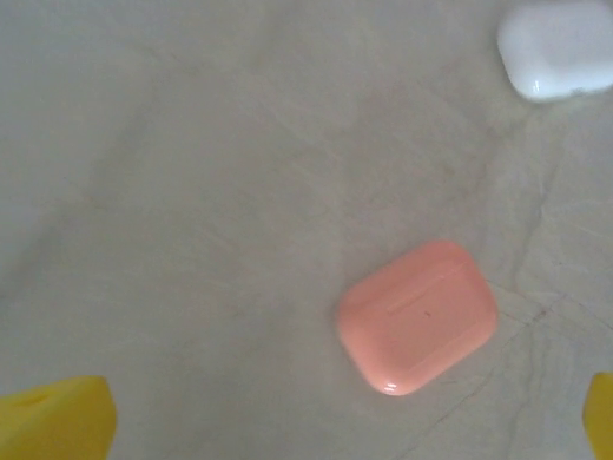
- How wide is the salmon-pink charging case at [417, 315], so I know how far to open the claw?
- 5.7 cm
- Estimate the real-world distance between the white charging case at [564, 50] and the salmon-pink charging case at [417, 315].
- 13.7 cm
- Which is farther from the spot the photo was taken from, the white charging case at [564, 50] or the salmon-pink charging case at [417, 315]?
- The white charging case
